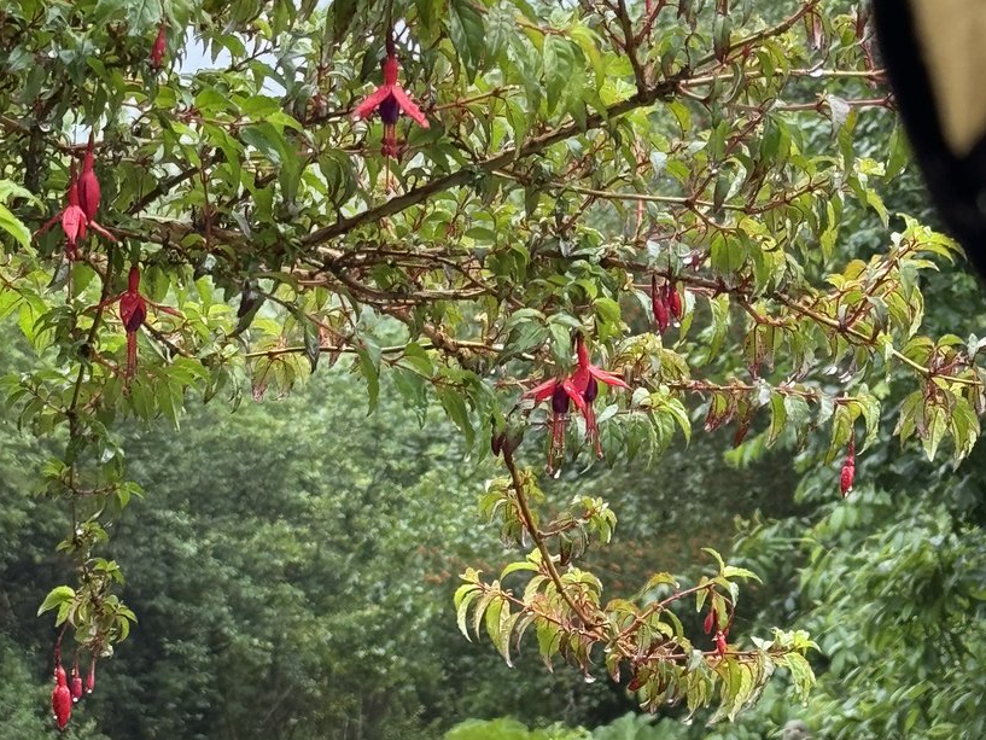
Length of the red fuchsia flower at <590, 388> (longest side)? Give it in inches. Around 2.4 inches.
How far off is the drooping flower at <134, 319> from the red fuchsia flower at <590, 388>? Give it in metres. Around 0.229 metres.
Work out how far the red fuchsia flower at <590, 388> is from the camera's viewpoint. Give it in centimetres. Around 112.8 centimetres.
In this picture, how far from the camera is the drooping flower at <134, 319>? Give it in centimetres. Around 106.4 centimetres.
